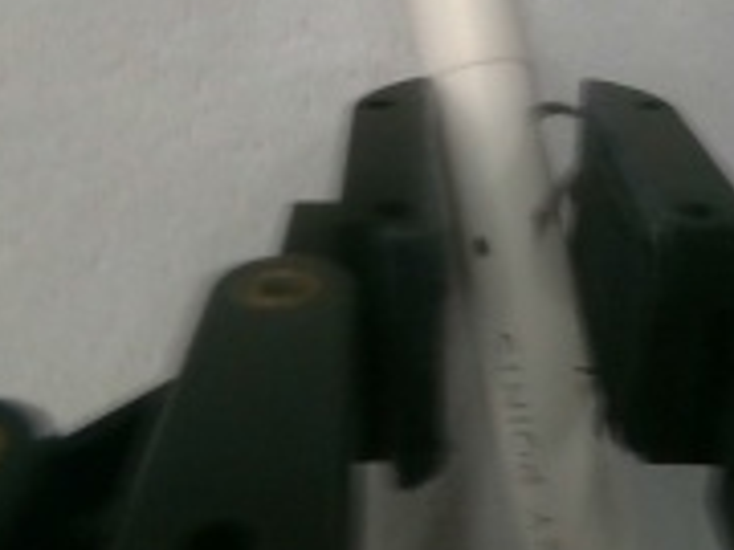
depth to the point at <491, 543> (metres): 0.11
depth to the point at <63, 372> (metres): 0.11
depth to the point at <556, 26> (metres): 0.11
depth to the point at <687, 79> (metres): 0.11
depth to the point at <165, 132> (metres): 0.11
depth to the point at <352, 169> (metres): 0.09
